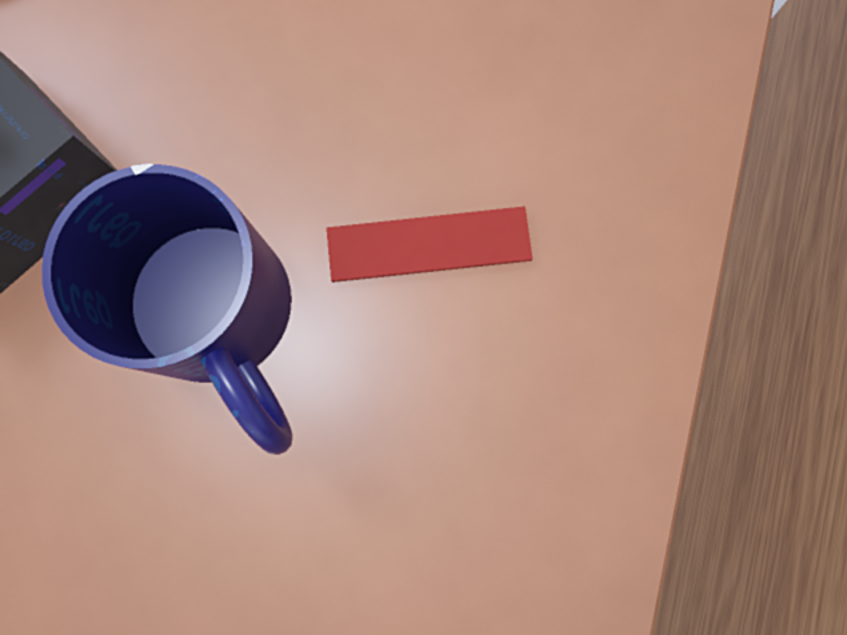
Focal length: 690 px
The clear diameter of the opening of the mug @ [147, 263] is 6.6 centimetres.
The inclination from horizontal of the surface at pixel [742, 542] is 90°.
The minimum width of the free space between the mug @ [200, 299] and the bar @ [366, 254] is 1.8 centimetres.
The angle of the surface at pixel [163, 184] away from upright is 0°.
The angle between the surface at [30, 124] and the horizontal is 0°.
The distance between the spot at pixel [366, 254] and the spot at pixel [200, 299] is 7.5 centimetres.
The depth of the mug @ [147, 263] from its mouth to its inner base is 6.7 centimetres.
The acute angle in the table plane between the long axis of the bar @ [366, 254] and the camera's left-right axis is 6°.
